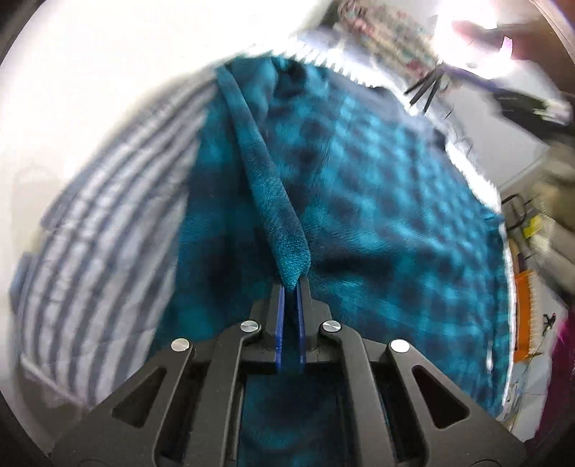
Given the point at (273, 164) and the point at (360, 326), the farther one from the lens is the point at (273, 164).
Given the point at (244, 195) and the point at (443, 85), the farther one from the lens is the point at (443, 85).
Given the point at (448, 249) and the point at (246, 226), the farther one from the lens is the point at (448, 249).
